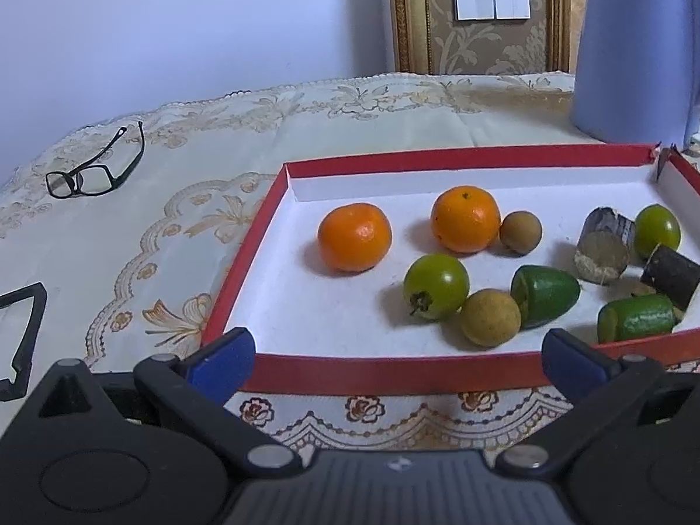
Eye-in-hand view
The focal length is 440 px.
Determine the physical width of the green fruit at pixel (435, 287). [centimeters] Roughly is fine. 3 cm
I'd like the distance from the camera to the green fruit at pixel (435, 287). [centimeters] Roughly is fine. 21 cm
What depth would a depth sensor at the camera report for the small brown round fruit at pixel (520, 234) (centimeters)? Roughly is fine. 26 cm
